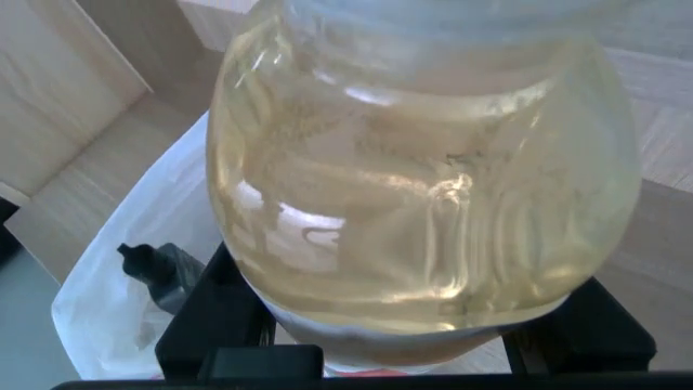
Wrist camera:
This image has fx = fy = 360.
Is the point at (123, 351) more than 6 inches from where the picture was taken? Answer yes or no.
yes
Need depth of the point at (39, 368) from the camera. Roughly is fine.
It's 116 centimetres away.
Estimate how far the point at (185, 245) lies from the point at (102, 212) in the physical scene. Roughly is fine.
The distance is about 19 centimetres.
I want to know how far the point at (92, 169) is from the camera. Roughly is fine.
Looks like 60 centimetres.
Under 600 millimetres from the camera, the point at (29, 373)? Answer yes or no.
no
